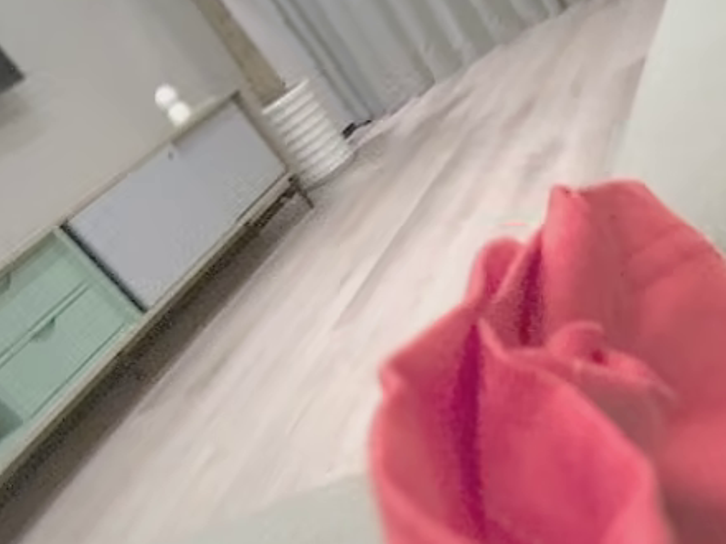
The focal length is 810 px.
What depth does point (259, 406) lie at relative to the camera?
1.773 meters

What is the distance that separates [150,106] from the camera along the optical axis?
3219 millimetres

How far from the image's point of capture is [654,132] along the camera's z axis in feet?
2.010

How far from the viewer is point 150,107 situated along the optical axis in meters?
3.213

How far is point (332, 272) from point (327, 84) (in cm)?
202.5

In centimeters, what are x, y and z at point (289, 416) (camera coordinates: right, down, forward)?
(-13.8, 28.0, 161.7)

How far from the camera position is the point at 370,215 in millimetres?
2569

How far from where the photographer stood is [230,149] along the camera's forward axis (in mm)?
2955

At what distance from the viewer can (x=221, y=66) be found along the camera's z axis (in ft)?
11.536

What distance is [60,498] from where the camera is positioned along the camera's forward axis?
2.125m

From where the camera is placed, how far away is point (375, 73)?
3976mm

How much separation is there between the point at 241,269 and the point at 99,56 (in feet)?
2.865

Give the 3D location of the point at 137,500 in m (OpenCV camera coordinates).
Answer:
(-0.458, 0.477, 1.779)

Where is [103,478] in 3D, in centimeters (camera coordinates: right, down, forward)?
(-60.0, 49.2, 204.0)

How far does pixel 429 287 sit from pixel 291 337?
44.8 centimetres
